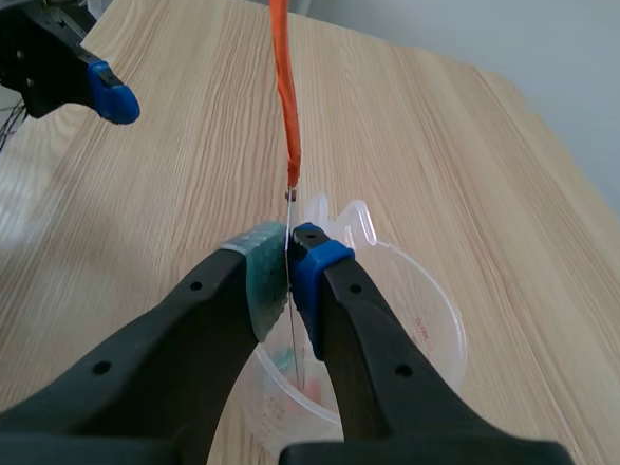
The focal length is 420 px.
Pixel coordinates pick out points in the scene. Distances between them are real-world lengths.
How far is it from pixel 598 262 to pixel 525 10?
51.5 cm

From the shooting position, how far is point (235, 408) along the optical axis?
0.22 metres

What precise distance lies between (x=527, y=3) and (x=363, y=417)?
82.8 cm

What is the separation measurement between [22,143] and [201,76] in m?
0.18

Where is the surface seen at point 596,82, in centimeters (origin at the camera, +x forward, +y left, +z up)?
(62.5, -45.3, 23.7)

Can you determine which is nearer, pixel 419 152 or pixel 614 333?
pixel 614 333

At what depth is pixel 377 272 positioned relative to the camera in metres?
0.20

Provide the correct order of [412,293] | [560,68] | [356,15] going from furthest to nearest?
[356,15] > [560,68] > [412,293]

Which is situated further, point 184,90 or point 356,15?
point 356,15

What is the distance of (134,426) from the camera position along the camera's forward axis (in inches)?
2.51

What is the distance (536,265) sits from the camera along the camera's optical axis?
14.25 inches

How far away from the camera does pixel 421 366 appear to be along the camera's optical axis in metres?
0.07

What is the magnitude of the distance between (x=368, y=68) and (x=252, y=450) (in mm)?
484

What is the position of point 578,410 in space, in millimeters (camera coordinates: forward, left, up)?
(269, -182, -121)

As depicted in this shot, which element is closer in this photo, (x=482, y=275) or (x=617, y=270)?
(x=482, y=275)

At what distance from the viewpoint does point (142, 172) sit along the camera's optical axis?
1.020ft

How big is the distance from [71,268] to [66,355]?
55 mm

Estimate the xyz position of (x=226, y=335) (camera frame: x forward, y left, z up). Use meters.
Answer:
(0.094, 0.019, -0.023)

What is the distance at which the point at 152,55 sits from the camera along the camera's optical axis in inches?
16.62

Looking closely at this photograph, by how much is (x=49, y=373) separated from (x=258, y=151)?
0.23 m

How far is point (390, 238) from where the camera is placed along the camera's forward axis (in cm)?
33.5

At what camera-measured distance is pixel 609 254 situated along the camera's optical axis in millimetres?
407

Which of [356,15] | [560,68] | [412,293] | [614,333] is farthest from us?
[356,15]
